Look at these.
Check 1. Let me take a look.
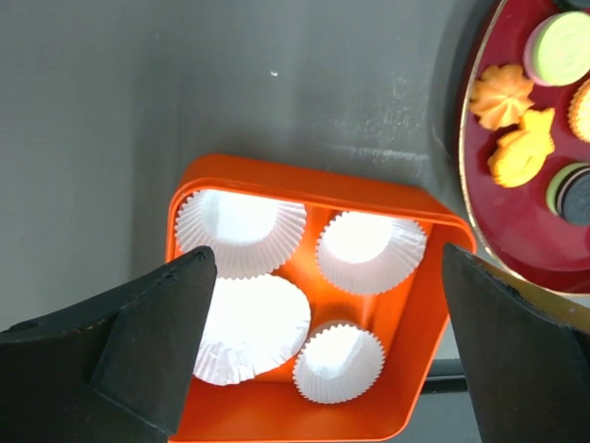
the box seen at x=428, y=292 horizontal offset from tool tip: right: 3.0 inches
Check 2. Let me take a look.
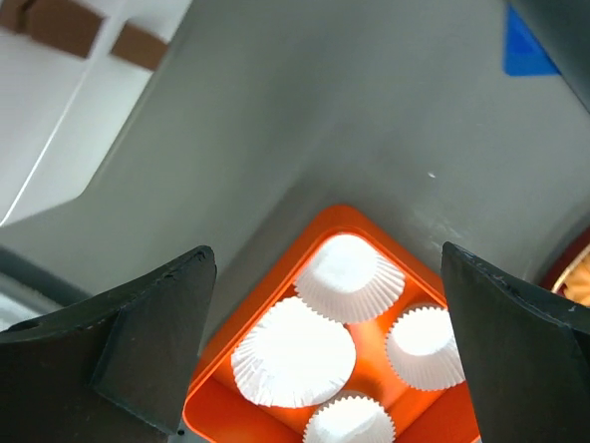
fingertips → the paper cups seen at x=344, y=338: 6.7 inches
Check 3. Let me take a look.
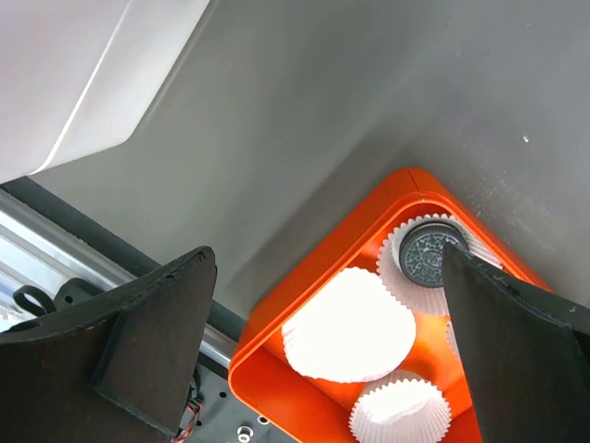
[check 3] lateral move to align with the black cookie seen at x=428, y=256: right: 2.6 inches
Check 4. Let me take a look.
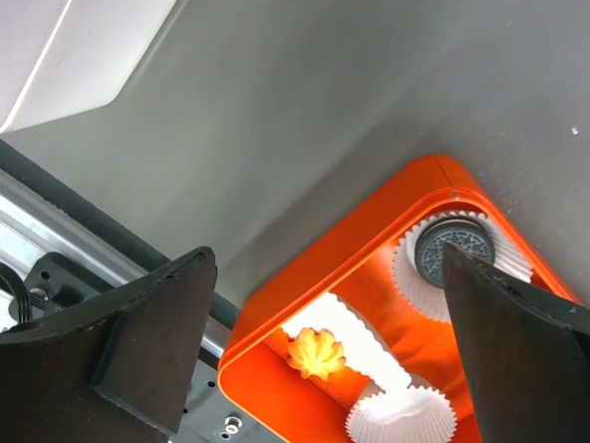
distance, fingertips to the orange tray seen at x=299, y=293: 2.5 inches
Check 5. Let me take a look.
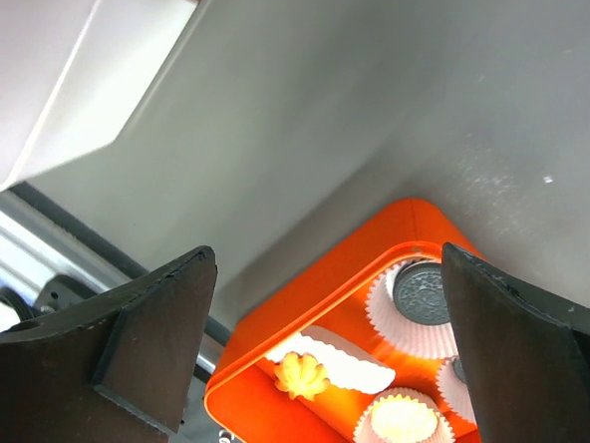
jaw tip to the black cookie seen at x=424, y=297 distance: 4.4 inches
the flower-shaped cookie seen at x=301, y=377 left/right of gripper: left
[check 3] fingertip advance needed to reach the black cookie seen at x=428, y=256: 2.3 inches
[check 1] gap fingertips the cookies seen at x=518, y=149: 7.3 inches
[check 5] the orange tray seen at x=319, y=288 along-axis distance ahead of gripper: 0.8 inches
